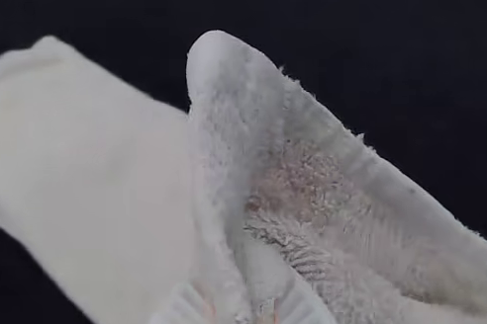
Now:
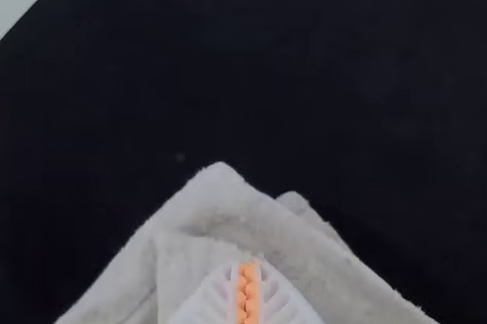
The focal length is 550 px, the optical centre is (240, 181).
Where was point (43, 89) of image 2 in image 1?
out of view
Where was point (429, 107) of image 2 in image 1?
out of view
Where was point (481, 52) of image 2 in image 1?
out of view
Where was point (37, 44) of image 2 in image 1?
out of view
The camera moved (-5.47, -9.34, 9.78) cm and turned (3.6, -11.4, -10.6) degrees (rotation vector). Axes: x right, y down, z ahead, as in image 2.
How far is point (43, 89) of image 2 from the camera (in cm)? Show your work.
In image 1: out of view, so can't triangulate
Estimated depth ≈ 38.7 cm
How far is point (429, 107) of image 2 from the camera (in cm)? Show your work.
In image 1: out of view, so can't triangulate
Estimated depth ≈ 24.2 cm
